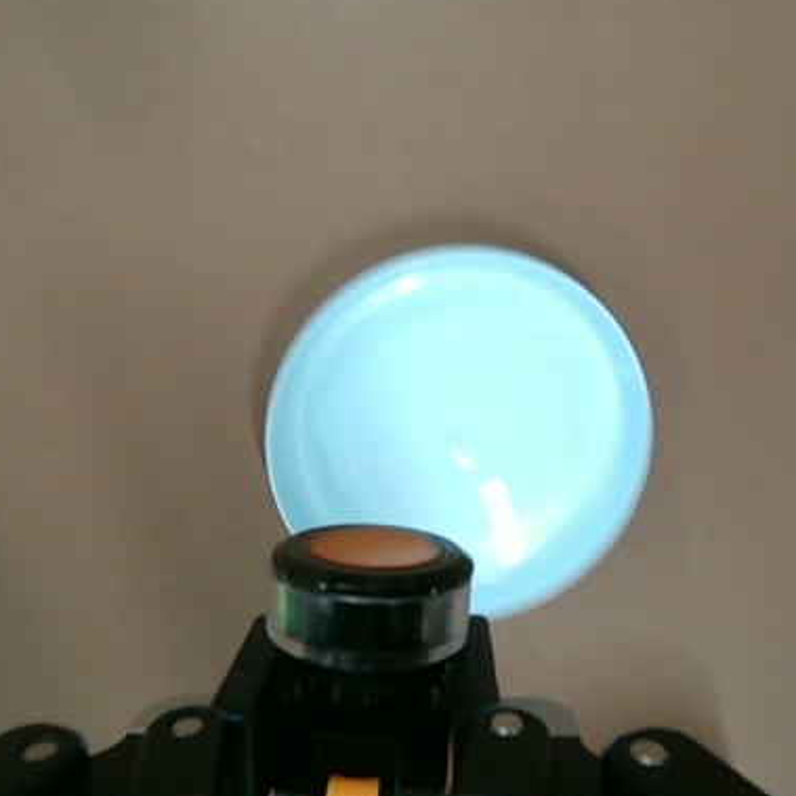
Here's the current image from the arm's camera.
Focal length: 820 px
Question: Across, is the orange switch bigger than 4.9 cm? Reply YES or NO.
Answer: NO

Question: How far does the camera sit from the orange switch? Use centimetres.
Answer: 13.3 cm

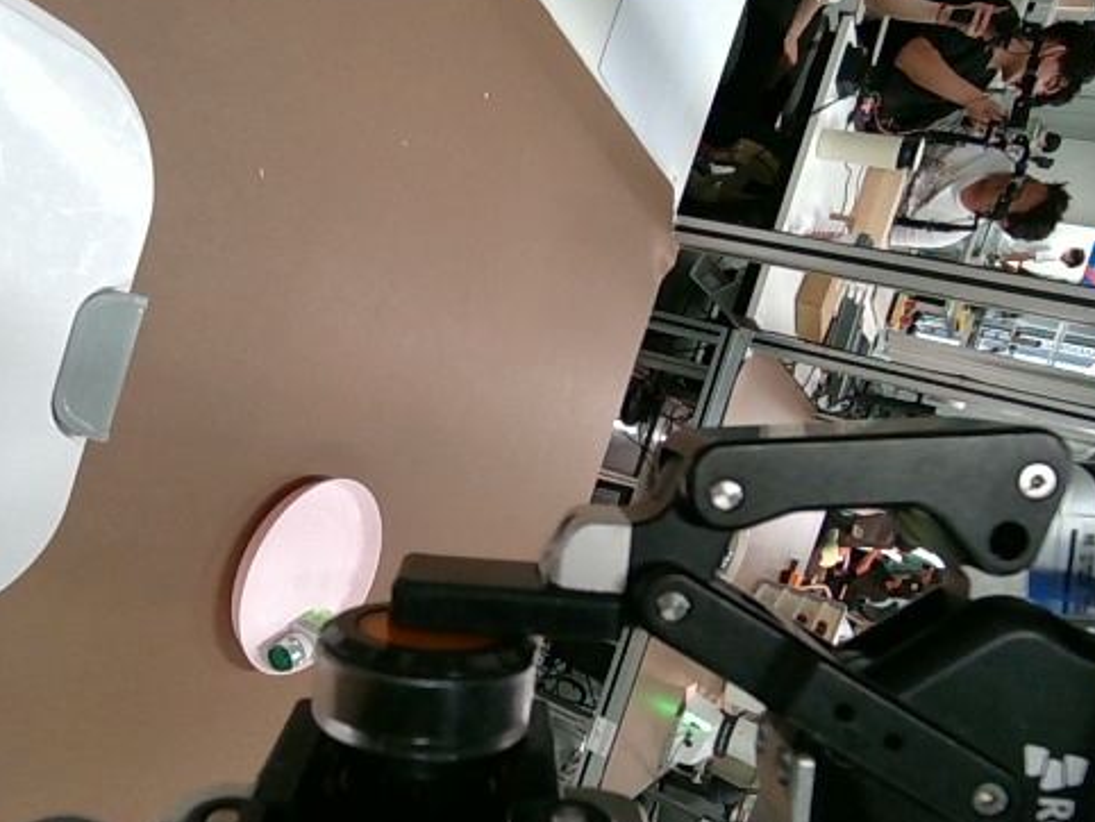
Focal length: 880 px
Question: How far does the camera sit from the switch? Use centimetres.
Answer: 12.8 cm

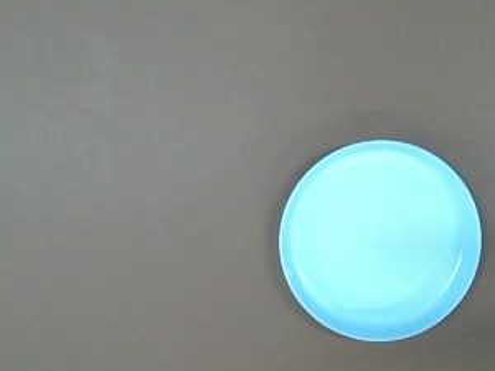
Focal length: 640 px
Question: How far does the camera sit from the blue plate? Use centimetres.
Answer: 60.1 cm

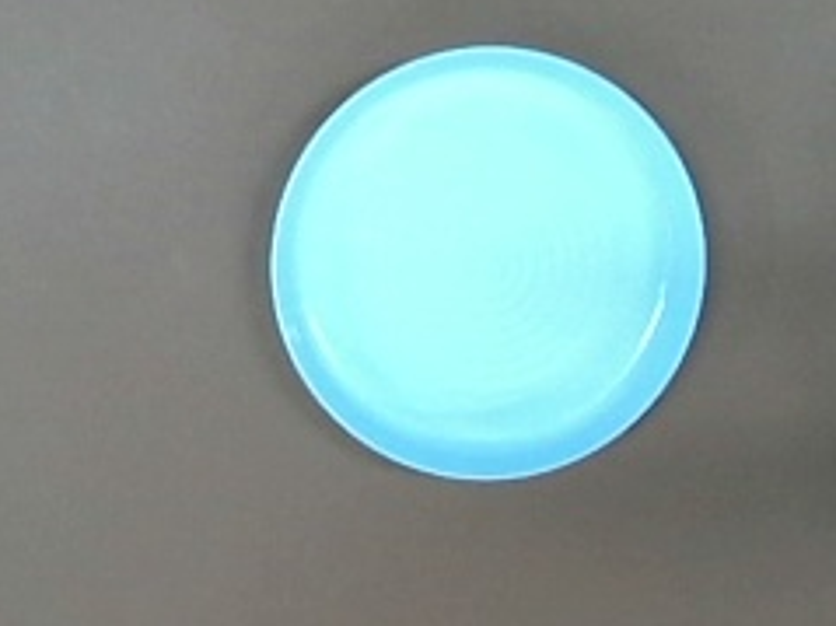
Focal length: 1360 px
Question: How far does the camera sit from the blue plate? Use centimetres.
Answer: 59.2 cm

